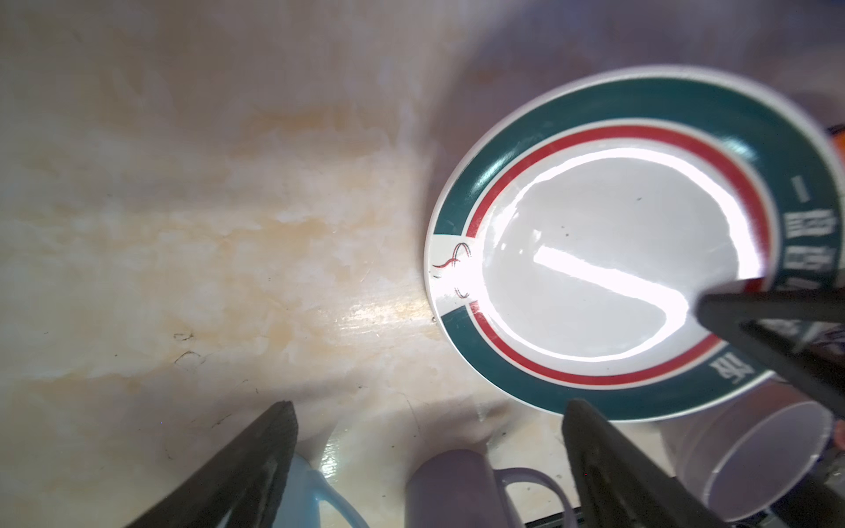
Q1. Compute the up-down displacement of the lavender mug at (452, 489) from the gripper's pointing axis in the tool frame. I need it in centimetres.
A1. 14.7 centimeters down

Q2. Compute the up-down displacement of the dark-rimmed white plate at (594, 255) from the gripper's pointing axis in the tool frame. I need it in centimetres.
A2. 1.2 centimeters up

Q3. Compute the up-down displacement of the light-blue mug at (310, 498) from the gripper's pointing axis in the tool frame. I need it in centimetres.
A3. 11.6 centimeters down

